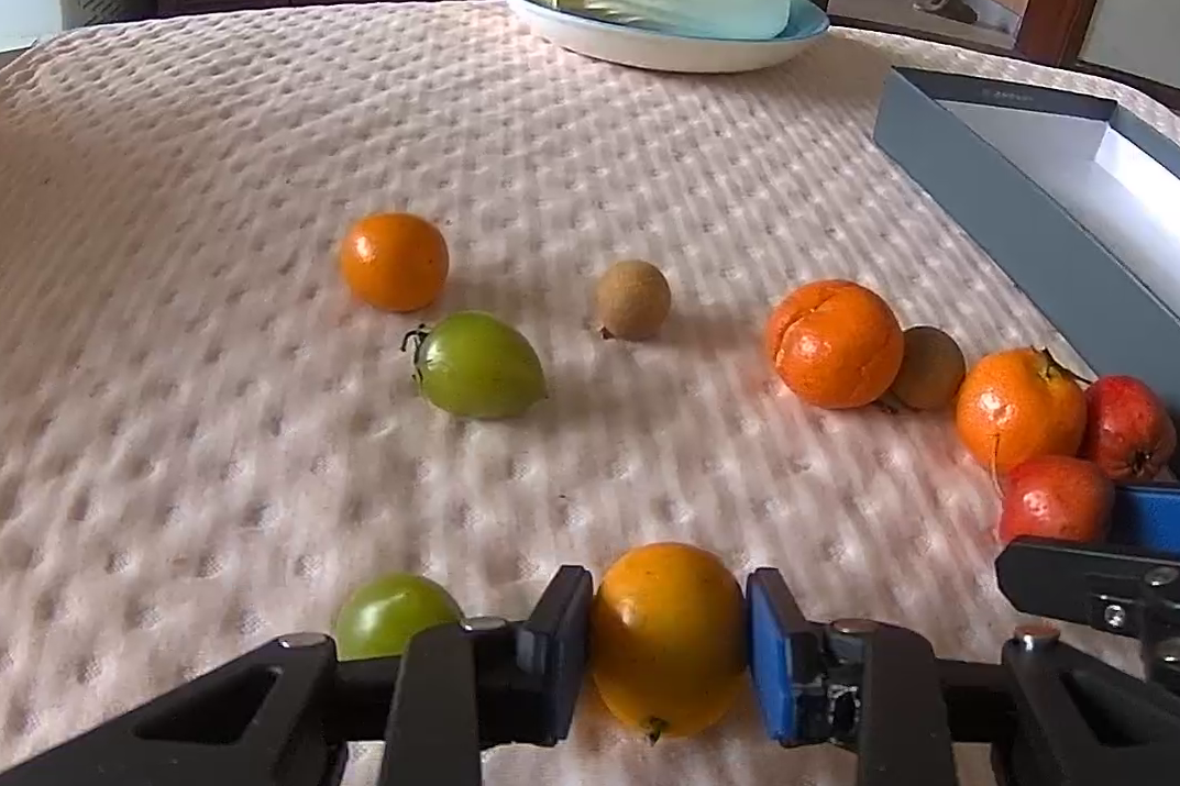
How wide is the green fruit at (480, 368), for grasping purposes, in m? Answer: ~0.031 m
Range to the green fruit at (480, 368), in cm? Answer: ~20.2 cm
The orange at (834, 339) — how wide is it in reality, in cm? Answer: ~3.9 cm
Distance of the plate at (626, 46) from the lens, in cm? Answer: ~40.5 cm
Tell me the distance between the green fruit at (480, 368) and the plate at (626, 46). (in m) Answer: ~0.271 m
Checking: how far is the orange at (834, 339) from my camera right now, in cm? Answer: ~22.1 cm
